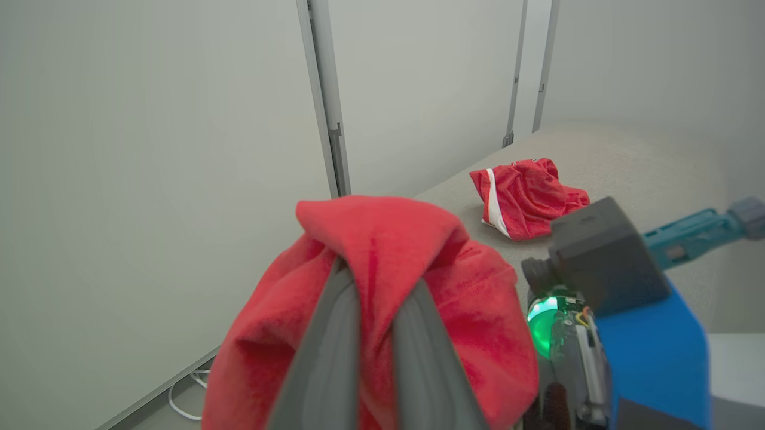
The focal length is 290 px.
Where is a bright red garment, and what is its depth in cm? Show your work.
Location: (527, 199)
Endpoints: (523, 161), (542, 235)
Size in pixels = sqrt((542 - 523)^2 + (235 - 161)^2) = 76 px
Real size: about 12.3 cm
Distance = focal length * real size / size in pixels = 290 * 12.3 / 76 = 46.9 cm
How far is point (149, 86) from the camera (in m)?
0.47
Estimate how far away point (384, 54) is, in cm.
79.8
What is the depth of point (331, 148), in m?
0.79
